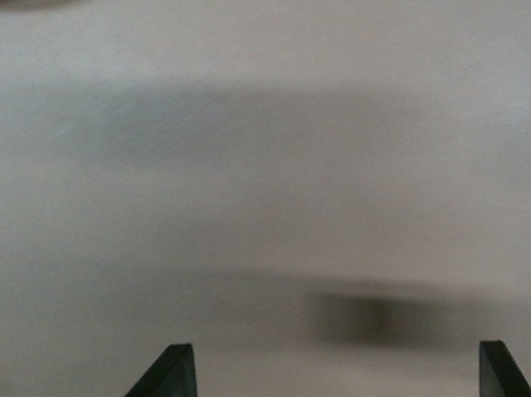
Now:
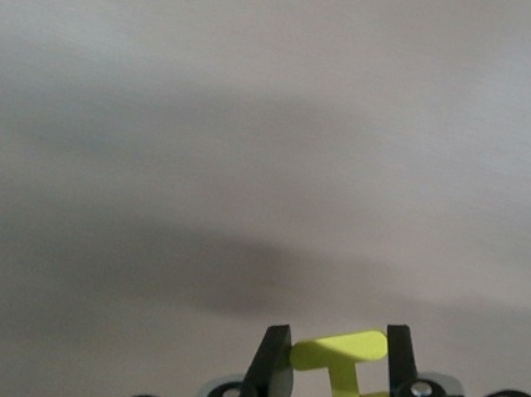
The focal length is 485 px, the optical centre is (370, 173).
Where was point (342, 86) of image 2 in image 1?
[408, 60]
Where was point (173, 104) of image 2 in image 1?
[212, 123]
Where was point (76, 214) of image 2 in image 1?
[133, 269]
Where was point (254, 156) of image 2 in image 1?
[317, 166]
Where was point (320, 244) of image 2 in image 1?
[416, 256]
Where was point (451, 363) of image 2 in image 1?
out of view
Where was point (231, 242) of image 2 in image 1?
[311, 272]
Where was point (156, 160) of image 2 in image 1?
[207, 192]
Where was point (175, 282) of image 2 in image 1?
[257, 328]
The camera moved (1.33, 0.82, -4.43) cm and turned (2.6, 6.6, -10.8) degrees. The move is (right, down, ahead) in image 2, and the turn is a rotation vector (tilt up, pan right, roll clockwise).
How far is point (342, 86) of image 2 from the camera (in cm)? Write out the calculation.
In image 1: (408, 60)
Lens distortion: small
Without the rotation = (408, 60) rotated by (-2.6, -6.6, 10.8) degrees = (370, 87)
Disparity in x = 370 - 342 = 28 px
Pixels from centre = 370 - 370 = 0 px
Depth = (focal length · move right - pixels from centre · move ahead) / disparity = (485 · 1.33 - 0 · (-4.43)) / 28 = (645.05 - 0) / 28 = 645.05 / 28 = 23.0 cm
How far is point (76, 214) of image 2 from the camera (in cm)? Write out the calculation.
In image 1: (133, 269)
Lens distortion: small
Without the rotation = (133, 269) rotated by (-2.6, -6.6, 10.8) degrees = (40, 244)
Disparity in x = 40 - 76 = -36 px
Pixels from centre = 40 - 370 = -330 px
Depth = (focal length · move right - pixels from centre · move ahead) / disparity = (485 · 1.33 - (-330) · (-4.43)) / (-36) = (645.05 - 1461.9) / (-36) = -816.85 / (-36) = 22.7 cm
